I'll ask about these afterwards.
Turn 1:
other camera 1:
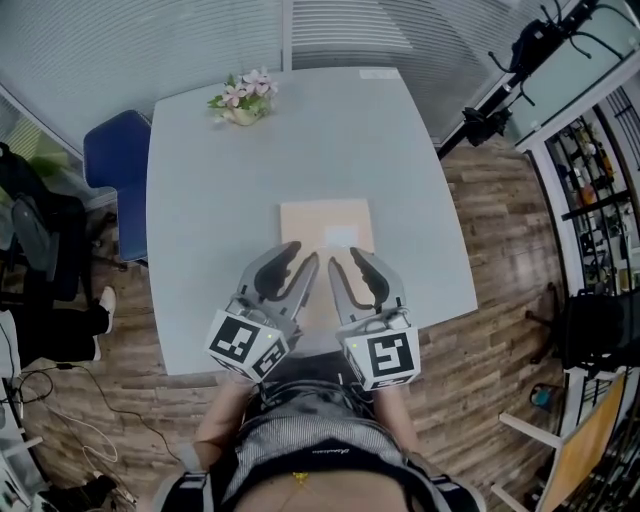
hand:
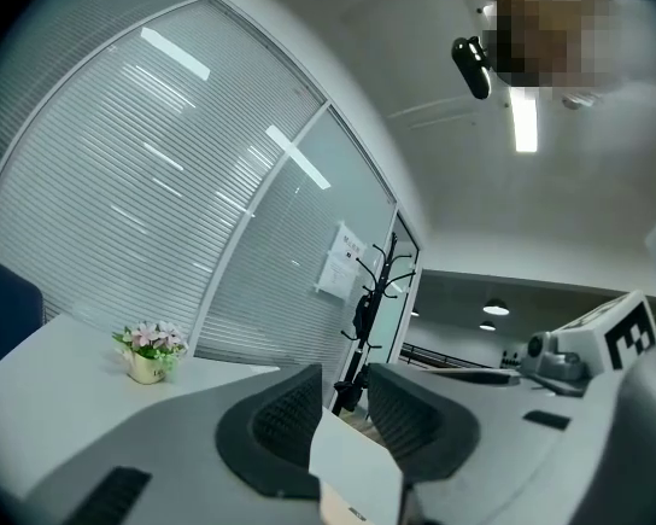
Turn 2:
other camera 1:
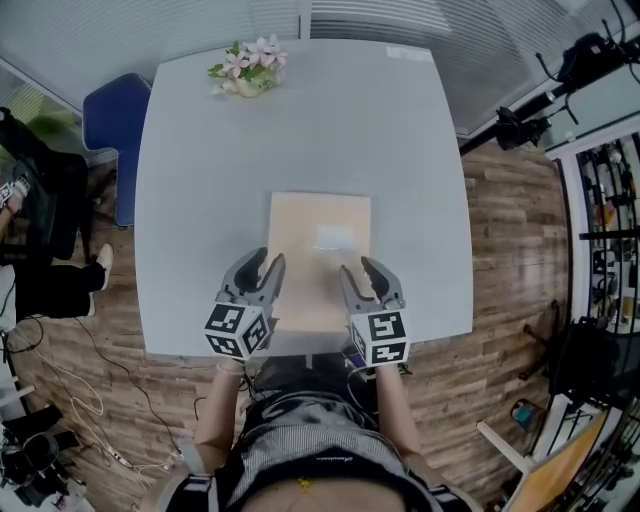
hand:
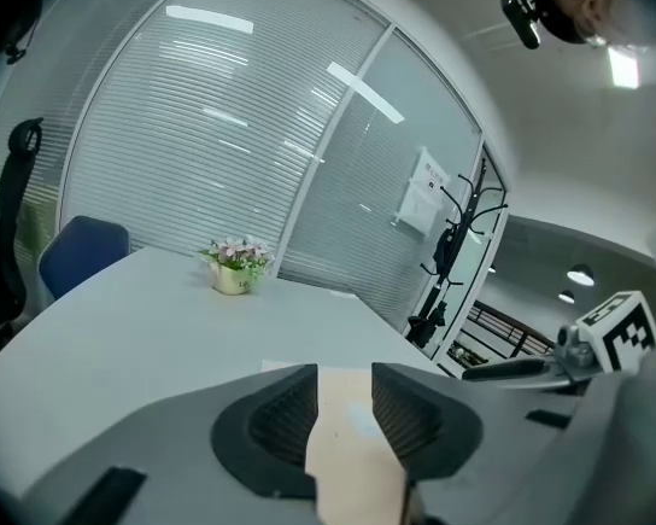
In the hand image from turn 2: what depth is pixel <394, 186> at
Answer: About 35.5 inches
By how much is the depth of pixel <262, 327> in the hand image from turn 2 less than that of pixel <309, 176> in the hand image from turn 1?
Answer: 22.5 inches
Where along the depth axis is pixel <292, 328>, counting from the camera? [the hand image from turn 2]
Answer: About 18.0 inches
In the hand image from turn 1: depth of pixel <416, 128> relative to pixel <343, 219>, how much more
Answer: About 25.6 inches
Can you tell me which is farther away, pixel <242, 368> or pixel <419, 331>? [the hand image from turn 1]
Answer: Pixel <419, 331>
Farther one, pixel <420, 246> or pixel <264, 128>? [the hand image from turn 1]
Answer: Pixel <420, 246>
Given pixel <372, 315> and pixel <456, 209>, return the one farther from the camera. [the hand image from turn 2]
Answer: Pixel <456, 209>
